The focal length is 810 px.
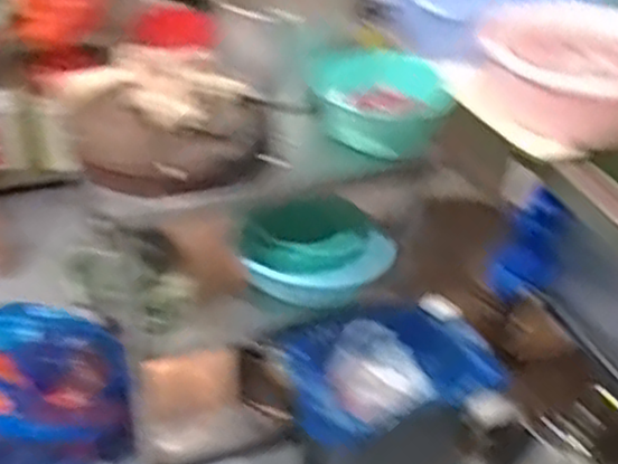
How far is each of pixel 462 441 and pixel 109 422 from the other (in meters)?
0.743

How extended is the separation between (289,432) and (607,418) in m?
0.640

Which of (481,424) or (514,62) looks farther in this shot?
(481,424)

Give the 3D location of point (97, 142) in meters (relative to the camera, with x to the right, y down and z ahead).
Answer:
(-0.387, -0.157, 1.523)

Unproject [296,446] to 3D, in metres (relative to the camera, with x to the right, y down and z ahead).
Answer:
(-0.028, 0.469, 1.716)

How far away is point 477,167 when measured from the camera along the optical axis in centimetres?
153.6

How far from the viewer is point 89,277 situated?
138.6 centimetres

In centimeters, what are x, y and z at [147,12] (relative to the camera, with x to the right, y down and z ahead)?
(-43.0, -56.6, 226.2)

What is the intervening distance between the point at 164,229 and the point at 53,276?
88.7 cm

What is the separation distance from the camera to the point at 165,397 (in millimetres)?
1571

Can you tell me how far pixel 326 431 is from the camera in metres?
1.431

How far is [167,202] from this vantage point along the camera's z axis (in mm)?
1323

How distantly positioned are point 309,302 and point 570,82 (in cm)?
58.3

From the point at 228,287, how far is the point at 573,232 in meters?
0.625

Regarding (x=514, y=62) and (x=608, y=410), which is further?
(x=608, y=410)

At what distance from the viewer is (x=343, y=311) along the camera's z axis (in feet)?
5.153

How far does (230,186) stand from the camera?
1.340m

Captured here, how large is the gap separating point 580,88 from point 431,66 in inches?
10.37

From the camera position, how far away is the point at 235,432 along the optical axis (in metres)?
1.652

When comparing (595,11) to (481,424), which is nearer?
(595,11)

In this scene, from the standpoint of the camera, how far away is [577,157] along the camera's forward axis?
134.8 centimetres
